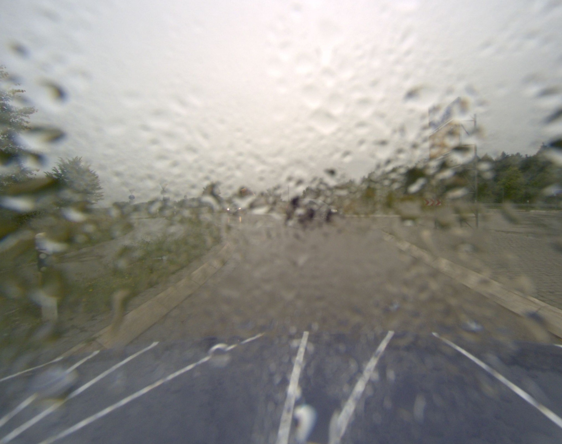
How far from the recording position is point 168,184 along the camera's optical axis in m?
30.1

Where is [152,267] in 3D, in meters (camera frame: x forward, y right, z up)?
(5.75, -2.68, -0.94)

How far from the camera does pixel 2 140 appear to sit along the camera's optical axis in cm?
951

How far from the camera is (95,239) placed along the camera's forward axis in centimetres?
1014

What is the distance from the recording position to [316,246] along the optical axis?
28.1 feet

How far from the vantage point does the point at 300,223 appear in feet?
50.8

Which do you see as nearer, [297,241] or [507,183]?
[297,241]

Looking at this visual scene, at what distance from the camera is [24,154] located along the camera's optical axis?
9526 mm

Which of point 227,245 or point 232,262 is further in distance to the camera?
point 227,245

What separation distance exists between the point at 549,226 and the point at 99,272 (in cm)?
4187

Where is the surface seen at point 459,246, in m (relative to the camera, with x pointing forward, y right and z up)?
(6.72, 5.12, -0.70)

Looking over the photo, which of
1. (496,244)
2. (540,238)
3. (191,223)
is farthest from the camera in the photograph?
(191,223)

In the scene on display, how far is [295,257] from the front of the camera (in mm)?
7221

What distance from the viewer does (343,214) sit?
1898cm

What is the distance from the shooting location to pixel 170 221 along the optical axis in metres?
19.1

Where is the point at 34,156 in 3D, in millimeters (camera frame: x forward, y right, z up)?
(9669, -8530, 2344)

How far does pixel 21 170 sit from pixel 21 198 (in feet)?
3.96

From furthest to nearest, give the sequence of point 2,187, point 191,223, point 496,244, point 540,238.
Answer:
point 191,223 > point 2,187 > point 540,238 > point 496,244

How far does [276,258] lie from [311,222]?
9.12 m

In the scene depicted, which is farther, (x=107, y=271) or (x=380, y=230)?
(x=380, y=230)

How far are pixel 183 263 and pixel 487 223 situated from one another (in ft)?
50.0

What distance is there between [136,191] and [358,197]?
2571 cm

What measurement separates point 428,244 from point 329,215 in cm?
1033
